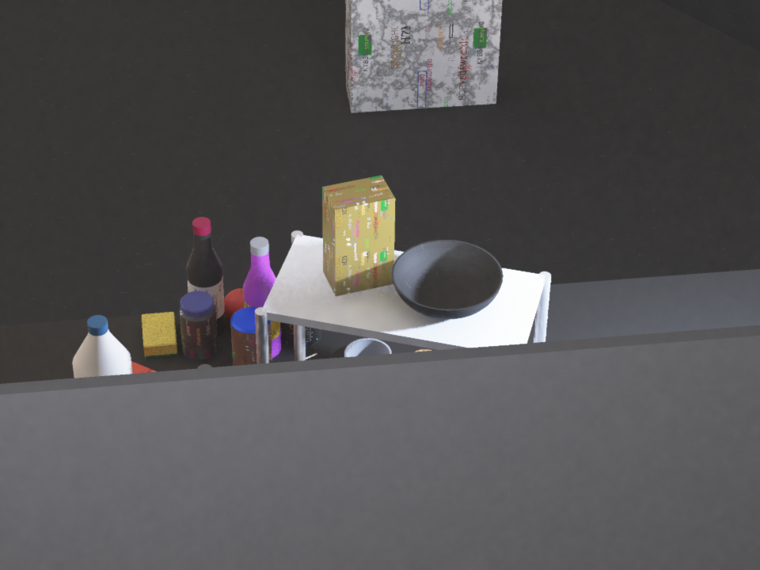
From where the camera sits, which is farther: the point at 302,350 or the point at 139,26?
the point at 139,26

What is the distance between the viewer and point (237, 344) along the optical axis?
3.092 meters

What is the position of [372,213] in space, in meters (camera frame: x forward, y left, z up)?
(2.780, 0.011, 0.106)

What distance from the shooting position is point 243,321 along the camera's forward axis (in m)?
3.082

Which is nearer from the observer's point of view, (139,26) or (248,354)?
(248,354)

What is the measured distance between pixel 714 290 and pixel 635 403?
949mm

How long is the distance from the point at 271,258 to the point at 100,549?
2102mm

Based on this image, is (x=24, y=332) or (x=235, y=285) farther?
(x=235, y=285)

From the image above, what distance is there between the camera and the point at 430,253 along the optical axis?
2.891 meters

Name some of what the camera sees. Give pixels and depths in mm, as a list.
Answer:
- bottle (207,269): 3141 mm
- box (358,235): 2798 mm

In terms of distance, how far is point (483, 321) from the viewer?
281.9 cm

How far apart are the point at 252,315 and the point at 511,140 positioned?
1982 millimetres

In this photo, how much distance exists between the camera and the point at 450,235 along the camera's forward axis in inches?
182.30

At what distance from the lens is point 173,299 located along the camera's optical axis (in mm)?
4430

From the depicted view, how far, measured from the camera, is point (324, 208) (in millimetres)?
2809

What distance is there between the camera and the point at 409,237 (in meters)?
4.621

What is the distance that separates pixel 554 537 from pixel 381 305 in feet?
1.537

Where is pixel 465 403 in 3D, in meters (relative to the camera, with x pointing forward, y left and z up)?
(2.410, -0.109, -0.152)
